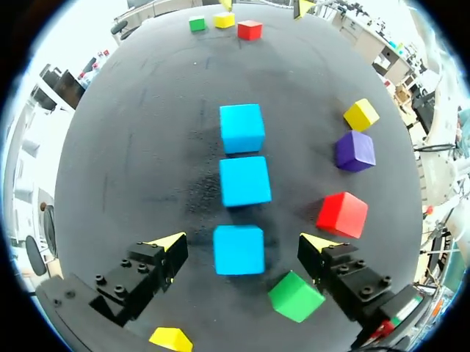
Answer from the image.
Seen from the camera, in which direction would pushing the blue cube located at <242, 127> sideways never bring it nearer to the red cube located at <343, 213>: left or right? left
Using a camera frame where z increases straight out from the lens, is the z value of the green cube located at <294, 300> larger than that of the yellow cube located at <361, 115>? no
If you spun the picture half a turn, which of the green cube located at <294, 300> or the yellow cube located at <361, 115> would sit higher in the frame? the green cube
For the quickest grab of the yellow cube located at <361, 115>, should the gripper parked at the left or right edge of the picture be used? right
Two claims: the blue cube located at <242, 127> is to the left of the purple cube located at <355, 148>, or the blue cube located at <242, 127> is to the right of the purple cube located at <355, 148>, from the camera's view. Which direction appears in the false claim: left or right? right
